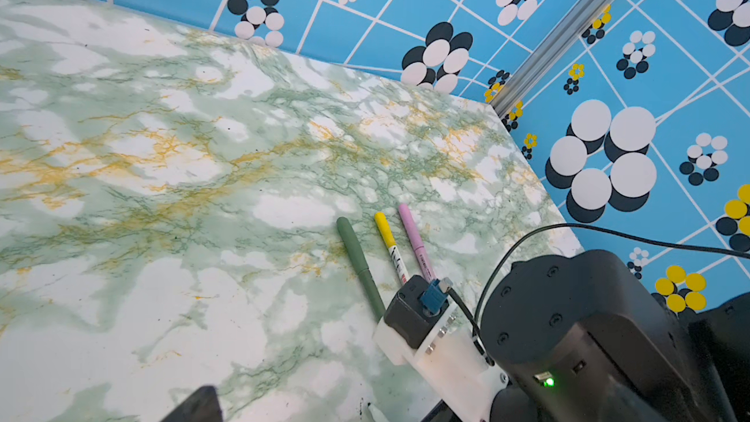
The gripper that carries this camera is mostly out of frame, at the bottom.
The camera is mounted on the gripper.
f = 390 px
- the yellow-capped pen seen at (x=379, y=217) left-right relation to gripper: left
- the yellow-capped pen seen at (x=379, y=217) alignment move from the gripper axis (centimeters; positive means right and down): [-2.9, 14.1]
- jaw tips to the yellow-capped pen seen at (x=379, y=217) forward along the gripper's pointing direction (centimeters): 31.1
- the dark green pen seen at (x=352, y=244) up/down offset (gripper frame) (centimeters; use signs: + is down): 13.8
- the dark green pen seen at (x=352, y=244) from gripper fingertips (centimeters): 30.0
